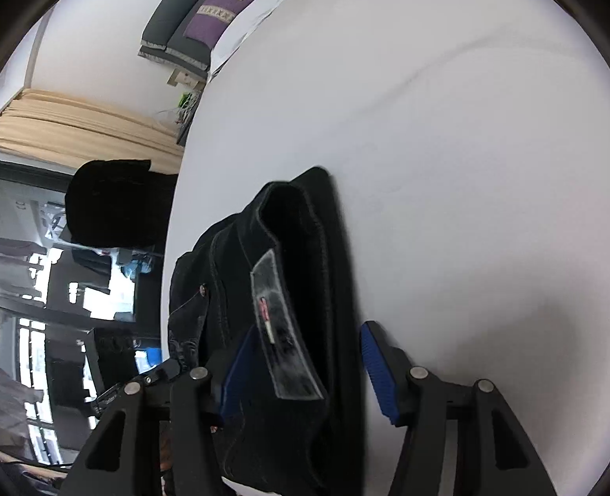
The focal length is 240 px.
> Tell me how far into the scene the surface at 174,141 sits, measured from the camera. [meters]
1.444
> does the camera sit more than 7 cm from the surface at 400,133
Yes.
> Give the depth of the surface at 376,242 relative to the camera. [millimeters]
146
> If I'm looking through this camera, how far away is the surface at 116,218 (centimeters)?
95.4
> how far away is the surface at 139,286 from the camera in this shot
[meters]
1.168
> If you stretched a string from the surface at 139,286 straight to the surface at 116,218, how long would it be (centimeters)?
43.7
